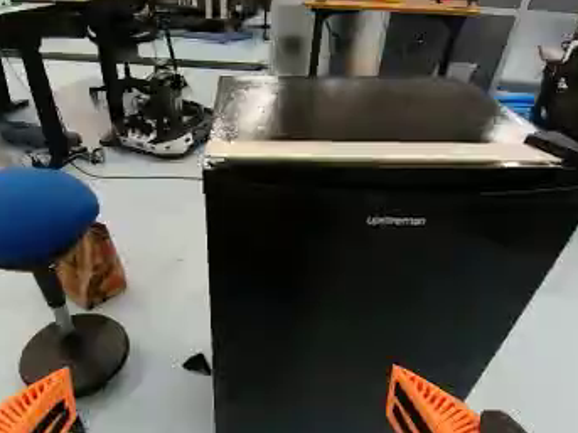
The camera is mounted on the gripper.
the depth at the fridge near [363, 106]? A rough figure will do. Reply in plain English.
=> From where the picture was taken, the fridge near [363, 106] is about 67 cm away.
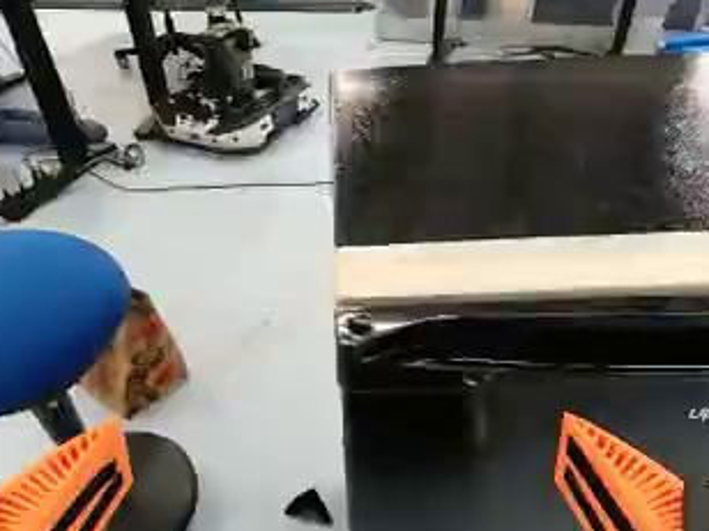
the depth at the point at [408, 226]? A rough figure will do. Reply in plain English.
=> From where the picture was taken, the point at [408, 226] is about 35 cm away.
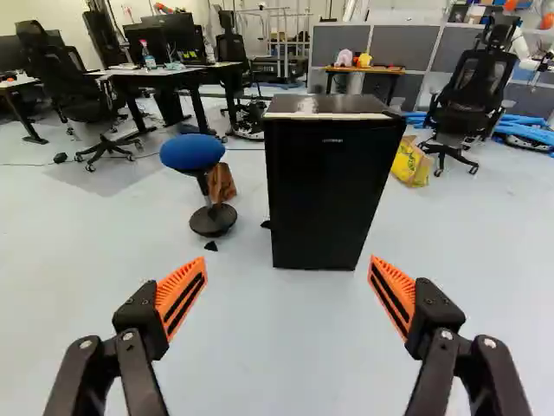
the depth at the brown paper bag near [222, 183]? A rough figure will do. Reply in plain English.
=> From where the picture was taken, the brown paper bag near [222, 183] is about 151 cm away.
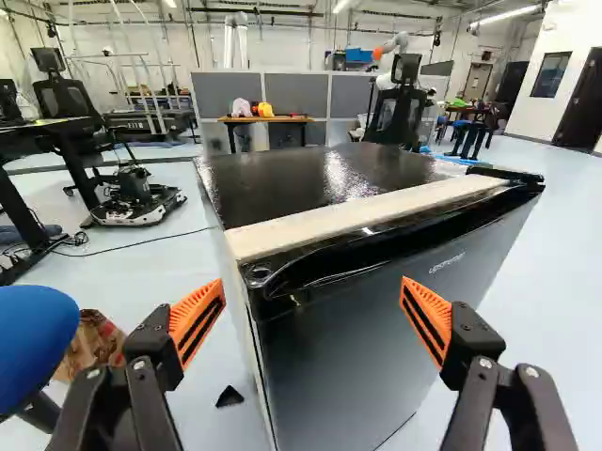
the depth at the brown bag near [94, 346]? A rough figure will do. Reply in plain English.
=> From where the picture was taken, the brown bag near [94, 346] is about 71 cm away.
